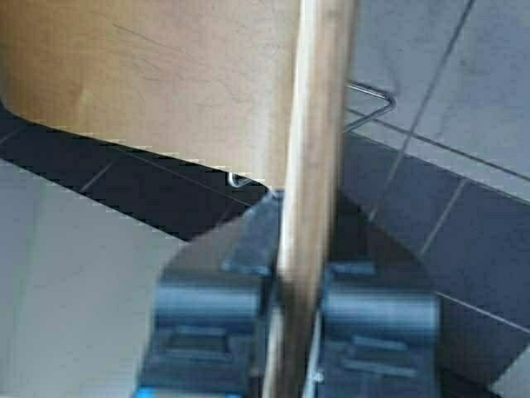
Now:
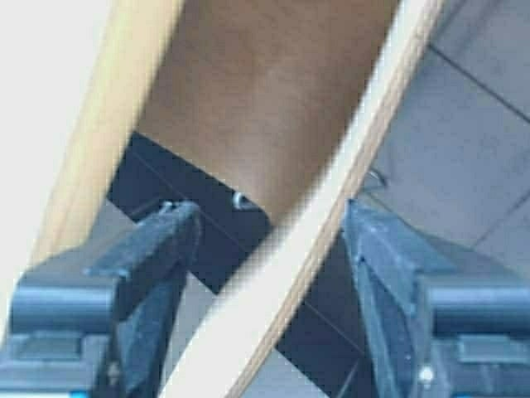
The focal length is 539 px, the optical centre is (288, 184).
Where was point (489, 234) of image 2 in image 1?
[436, 94]
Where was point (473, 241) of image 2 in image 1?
[421, 108]
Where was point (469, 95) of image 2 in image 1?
out of view
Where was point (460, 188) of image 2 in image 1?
[391, 55]
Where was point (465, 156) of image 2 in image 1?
[386, 18]
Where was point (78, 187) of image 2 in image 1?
out of view
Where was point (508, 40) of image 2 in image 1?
out of view
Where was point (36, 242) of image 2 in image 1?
out of view
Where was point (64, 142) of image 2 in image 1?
out of view
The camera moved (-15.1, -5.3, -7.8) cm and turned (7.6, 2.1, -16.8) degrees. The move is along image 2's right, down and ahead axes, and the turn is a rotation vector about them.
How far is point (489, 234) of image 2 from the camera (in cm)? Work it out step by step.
Same point in image 1: (436, 94)
Lens distortion: small
With the camera's turn undone = (436, 94) rotated by (-7.6, -2.1, 16.8) degrees = (423, 209)
Parallax in x = 423 - 489 = -66 px
Pixels from centre = 423 - 288 = 135 px
Depth = (focal length · move right - pixels from centre · move ahead) / parallax = (539 · (-15.1) - 135 · (-7.8)) / (-66) = (-8138.9 - (-1053)) / (-66) = -7085.9 / (-66) = 107.4 cm
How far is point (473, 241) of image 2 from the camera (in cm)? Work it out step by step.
Same point in image 1: (421, 108)
Lens distortion: small
With the camera's turn undone = (421, 108) rotated by (-7.6, -2.1, 16.8) degrees = (406, 217)
Parallax in x = 406 - 473 = -67 px
Pixels from centre = 406 - 288 = 118 px
Depth = (focal length · move right - pixels from centre · move ahead) / parallax = (539 · (-15.1) - 118 · (-7.8)) / (-67) = (-8138.9 - (-920.4)) / (-67) = -7218.5 / (-67) = 107.7 cm
